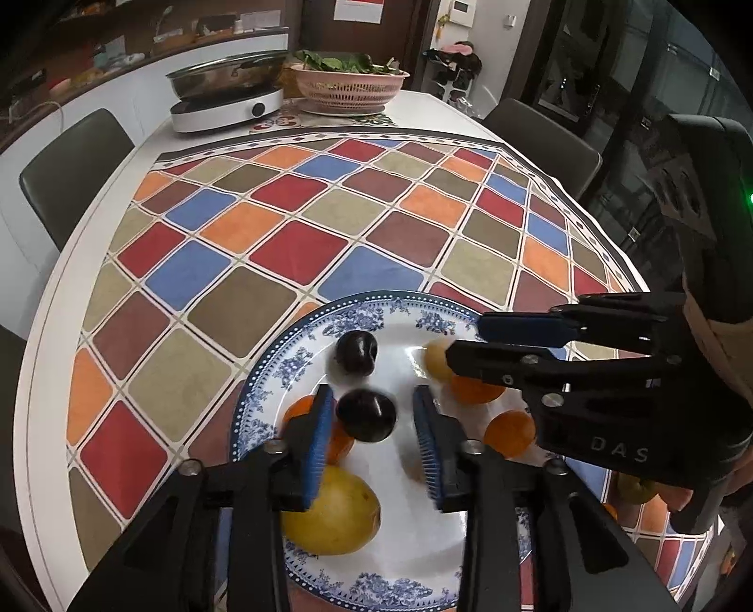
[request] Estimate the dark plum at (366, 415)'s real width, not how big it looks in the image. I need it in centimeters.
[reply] 2.5 centimeters
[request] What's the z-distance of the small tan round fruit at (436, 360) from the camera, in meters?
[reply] 0.191 meters
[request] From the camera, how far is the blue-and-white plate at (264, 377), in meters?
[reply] 0.168 meters
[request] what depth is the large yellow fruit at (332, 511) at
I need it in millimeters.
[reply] 103 millimeters
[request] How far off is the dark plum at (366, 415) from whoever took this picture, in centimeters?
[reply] 10.9 centimeters
